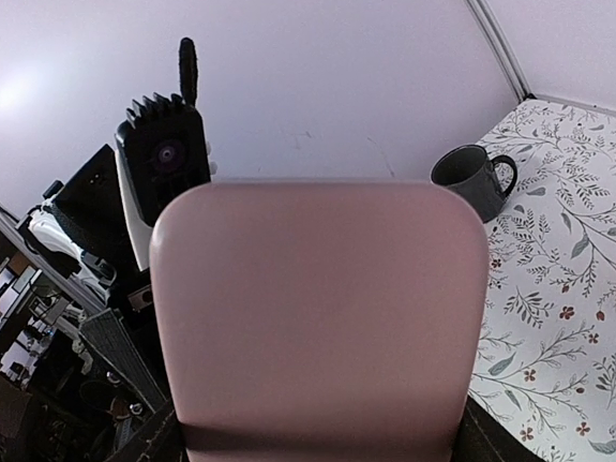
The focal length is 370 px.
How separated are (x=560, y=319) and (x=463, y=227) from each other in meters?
0.356

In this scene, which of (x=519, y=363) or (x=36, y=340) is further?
(x=36, y=340)

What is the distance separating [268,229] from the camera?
0.217 ft

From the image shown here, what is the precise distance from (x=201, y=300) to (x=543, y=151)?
60.5cm

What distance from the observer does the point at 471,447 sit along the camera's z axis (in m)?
0.071

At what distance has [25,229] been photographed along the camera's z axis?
387 millimetres

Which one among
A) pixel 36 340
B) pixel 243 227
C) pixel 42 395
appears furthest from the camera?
pixel 36 340

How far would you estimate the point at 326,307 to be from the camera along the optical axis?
68 millimetres

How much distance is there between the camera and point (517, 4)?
48.8 cm

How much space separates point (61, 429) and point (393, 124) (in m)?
3.423

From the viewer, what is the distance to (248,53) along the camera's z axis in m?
0.573

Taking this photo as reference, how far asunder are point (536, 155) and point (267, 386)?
23.44 inches

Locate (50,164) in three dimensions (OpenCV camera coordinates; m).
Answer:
(-0.498, -0.126, 0.579)

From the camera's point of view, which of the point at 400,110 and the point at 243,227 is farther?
the point at 400,110

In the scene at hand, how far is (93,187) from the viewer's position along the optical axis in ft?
0.668

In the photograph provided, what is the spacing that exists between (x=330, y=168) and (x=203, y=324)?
638mm

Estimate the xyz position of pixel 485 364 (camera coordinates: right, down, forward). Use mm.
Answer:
(191, 145, 345)

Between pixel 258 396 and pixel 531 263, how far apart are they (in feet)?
1.395

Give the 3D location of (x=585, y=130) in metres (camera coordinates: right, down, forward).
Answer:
(0.445, -0.161, 0.454)

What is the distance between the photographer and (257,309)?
0.068 metres

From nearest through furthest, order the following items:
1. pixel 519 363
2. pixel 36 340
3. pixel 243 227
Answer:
pixel 243 227
pixel 519 363
pixel 36 340

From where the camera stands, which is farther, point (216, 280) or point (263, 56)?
point (263, 56)

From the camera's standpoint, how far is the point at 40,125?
1.784 feet
